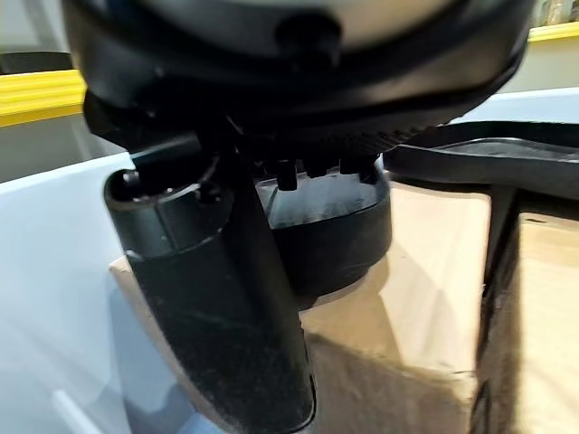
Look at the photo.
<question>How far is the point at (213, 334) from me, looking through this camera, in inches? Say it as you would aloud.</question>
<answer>Three inches.</answer>
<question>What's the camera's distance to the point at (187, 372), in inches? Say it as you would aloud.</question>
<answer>Three inches.</answer>
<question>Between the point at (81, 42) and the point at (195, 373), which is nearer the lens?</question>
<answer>The point at (81, 42).</answer>
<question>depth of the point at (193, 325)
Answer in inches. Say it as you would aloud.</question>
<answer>Three inches.</answer>
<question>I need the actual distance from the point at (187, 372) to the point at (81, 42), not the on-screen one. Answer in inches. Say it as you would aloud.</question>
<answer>Three inches.</answer>
